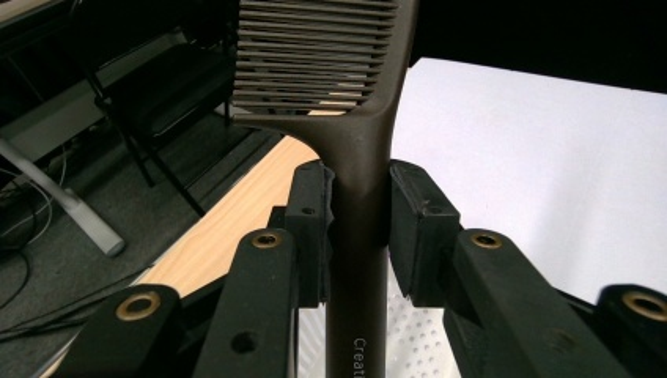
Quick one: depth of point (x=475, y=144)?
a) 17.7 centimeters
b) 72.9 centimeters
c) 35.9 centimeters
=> c)
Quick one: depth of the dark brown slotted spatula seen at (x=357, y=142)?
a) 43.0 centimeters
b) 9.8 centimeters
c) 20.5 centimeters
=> b)
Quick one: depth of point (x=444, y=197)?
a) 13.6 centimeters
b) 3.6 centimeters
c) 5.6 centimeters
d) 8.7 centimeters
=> d)
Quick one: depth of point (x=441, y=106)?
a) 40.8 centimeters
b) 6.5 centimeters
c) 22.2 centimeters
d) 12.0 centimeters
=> a)
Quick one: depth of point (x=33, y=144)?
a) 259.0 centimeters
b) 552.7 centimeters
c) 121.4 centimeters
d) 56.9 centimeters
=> c)
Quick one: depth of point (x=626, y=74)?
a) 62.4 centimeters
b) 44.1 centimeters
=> b)
